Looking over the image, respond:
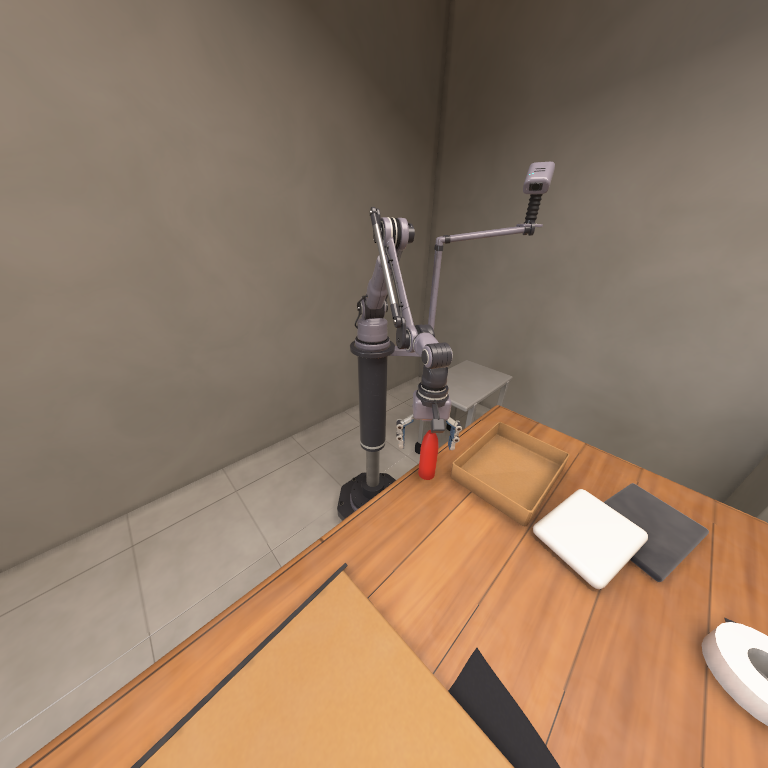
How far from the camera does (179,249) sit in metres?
1.21

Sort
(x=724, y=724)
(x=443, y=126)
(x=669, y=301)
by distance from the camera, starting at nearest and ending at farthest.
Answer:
(x=724, y=724) < (x=669, y=301) < (x=443, y=126)

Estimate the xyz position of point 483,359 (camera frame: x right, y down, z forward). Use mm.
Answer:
(774, -190, 2218)

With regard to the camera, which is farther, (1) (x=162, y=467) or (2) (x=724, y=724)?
(1) (x=162, y=467)

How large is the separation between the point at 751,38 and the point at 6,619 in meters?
3.42

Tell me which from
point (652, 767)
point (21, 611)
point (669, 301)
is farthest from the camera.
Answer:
point (669, 301)

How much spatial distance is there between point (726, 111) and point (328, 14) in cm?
167.9

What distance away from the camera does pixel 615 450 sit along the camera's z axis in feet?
5.76

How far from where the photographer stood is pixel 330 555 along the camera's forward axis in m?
0.57

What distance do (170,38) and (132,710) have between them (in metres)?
1.78

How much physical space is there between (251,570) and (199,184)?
5.341ft

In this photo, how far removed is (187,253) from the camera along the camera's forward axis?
1229mm

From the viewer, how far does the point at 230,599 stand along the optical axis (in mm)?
1122

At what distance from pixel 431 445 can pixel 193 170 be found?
141.3cm

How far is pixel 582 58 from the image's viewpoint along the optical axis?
4.355ft

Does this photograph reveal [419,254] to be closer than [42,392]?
No

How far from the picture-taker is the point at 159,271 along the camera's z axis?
3.896ft

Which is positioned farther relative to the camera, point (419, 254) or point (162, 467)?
point (419, 254)

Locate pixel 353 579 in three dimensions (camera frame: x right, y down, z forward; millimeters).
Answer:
(-57, 363, 530)

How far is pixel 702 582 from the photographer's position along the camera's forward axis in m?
0.54

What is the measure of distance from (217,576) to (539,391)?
208.3 centimetres

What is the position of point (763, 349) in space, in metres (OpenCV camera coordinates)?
(1.623, -0.148, 1.220)

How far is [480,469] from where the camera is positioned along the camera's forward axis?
2.526ft
